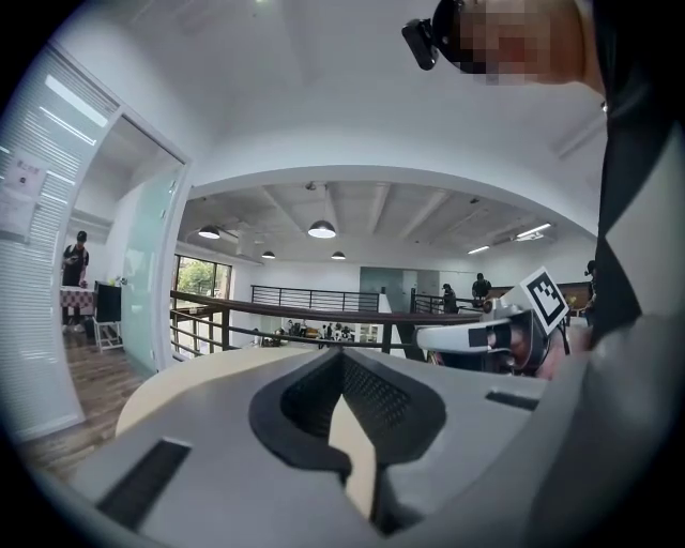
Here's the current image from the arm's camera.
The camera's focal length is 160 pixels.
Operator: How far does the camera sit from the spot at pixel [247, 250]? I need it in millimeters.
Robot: 4210 mm.
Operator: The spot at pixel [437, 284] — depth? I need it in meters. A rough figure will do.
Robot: 6.72 m.
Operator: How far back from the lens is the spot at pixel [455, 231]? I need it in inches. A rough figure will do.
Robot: 204 in.
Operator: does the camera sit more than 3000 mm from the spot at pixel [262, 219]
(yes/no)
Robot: Yes.
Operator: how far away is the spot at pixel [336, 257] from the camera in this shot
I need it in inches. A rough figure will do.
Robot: 231 in.
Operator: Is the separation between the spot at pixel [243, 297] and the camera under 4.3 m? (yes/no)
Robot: No.
